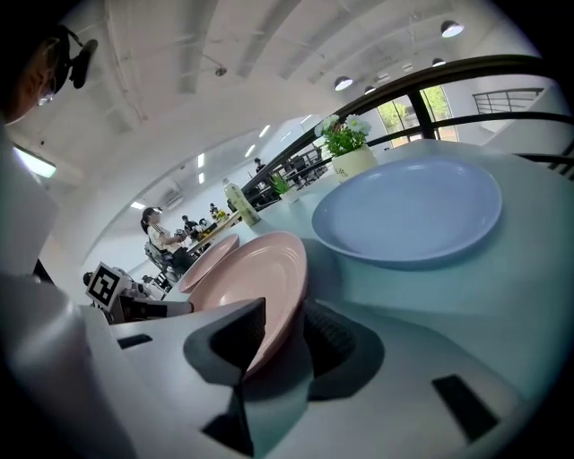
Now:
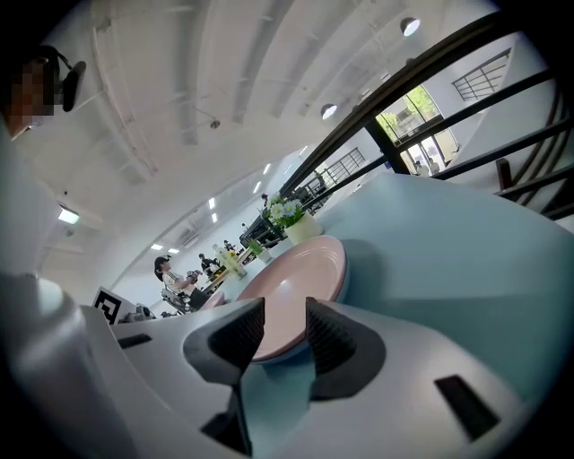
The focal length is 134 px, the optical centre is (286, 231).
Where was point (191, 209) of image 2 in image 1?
[178, 164]
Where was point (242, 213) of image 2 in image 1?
[231, 177]
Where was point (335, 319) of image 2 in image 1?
on the gripper
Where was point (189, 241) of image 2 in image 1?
[172, 202]
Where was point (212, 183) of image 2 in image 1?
[204, 137]
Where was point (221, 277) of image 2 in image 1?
[208, 237]
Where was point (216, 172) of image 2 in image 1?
[211, 126]
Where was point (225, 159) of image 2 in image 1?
[223, 112]
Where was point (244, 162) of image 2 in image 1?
[243, 119]
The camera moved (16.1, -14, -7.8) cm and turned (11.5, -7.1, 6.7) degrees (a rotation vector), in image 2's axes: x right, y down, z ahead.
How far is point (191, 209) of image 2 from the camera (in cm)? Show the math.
Same point in image 1: (178, 164)
Lens distortion: too large to triangulate
Depth ≈ 241.4 cm
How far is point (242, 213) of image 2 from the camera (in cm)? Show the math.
Same point in image 1: (231, 177)
Lens distortion: small
Corrected for the turn = (231, 177) rotated by (-11.5, 7.1, -6.7) degrees = (248, 213)
Parallax in x = 248 - 242 = 6 px, too small to triangulate
Depth ≈ 550.7 cm
